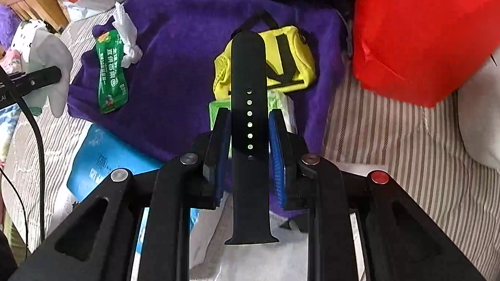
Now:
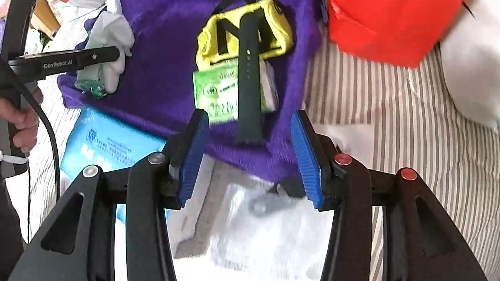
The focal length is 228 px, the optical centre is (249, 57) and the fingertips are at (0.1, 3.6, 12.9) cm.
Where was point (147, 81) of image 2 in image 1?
[158, 103]
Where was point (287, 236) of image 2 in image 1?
[295, 266]
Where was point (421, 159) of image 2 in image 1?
[428, 195]
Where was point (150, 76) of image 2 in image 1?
[161, 97]
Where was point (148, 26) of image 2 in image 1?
[161, 39]
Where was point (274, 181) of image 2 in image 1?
[288, 217]
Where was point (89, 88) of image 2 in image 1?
[96, 100]
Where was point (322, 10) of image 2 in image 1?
[347, 42]
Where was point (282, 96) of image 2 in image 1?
[301, 132]
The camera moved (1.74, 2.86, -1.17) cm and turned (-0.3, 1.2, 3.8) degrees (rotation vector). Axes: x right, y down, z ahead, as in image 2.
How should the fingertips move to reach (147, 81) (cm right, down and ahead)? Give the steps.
In image 1: (158, 103)
Lens distortion: small
With the camera's turn undone = (158, 103) rotated by (0.3, -1.2, -3.8) degrees = (156, 108)
Shift in y = 108 - 81 = 27 px
Pixels from centre = 108 - 57 = 51 px
Depth = (focal length * move down - pixels from centre * move ahead) / shift = (228 * 2.86 - 51 * (-1.17)) / 27 = (652.08 - (-59.67)) / 27 = 711.75 / 27 = 26.4 cm
Right of the camera ~ -12.7 cm
Down from the camera ~ 3.1 cm
Offset = (right, down, depth) - fingertips = (-12.7, 3.1, 26.4) - (0.1, 3.6, 12.9) = (-12.8, -0.5, 13.5) cm
Would the fingertips close on that exact spot? no
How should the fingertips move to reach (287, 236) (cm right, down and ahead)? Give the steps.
In image 1: (295, 266)
Lens distortion: too large to triangulate
Depth ~ 14.8 cm
Right of the camera ~ 3.2 cm
Down from the camera ~ 15.3 cm
Offset = (right, down, depth) - fingertips = (3.2, 15.3, 14.8) - (0.1, 3.6, 12.9) = (3.1, 11.7, 1.9) cm
Would the fingertips close on that exact spot? no
